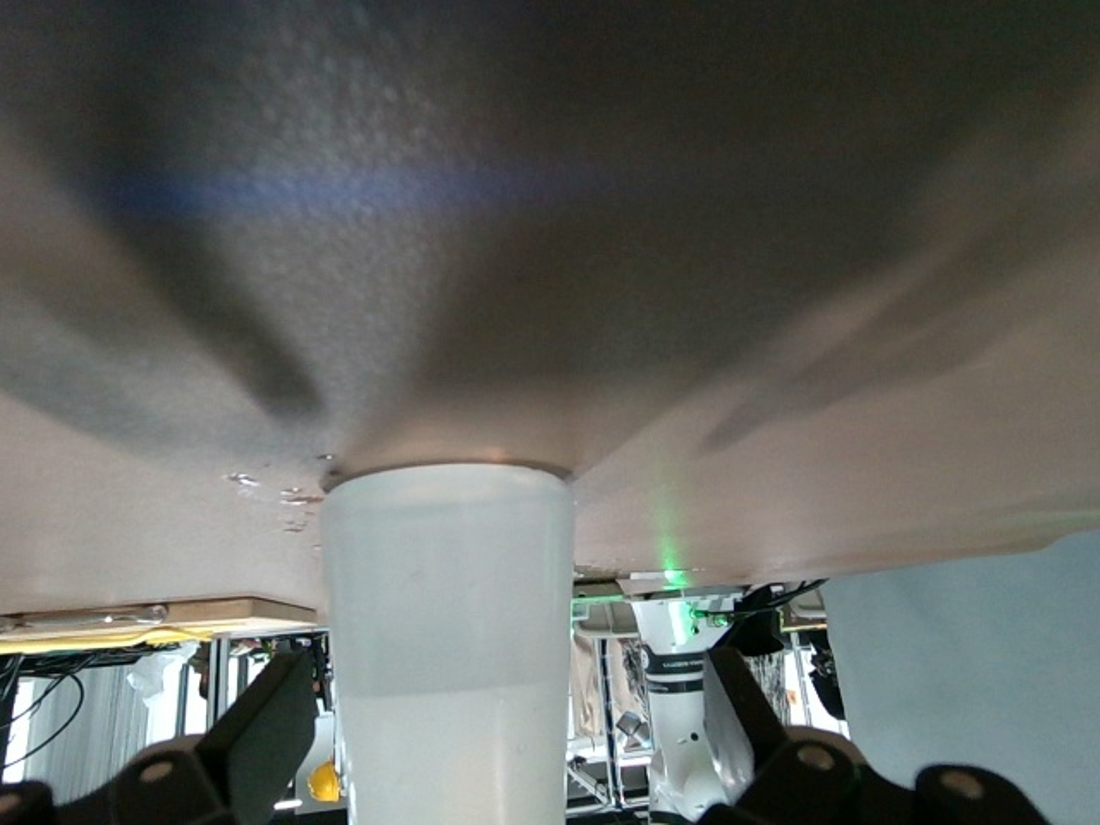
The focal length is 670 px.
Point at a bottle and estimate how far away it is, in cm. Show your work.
Position in the image: (449, 636)
Edge pixels: (330, 643), (568, 643)
Size in the image = 568 - 330 = 238 px
Actual size ≈ 6.2 cm
Depth = focal length × actual size / size in the image = 670 × 6.2 / 238 = 17.5 cm
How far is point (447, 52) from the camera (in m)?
0.05
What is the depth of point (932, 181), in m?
0.07
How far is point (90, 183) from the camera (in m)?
0.06
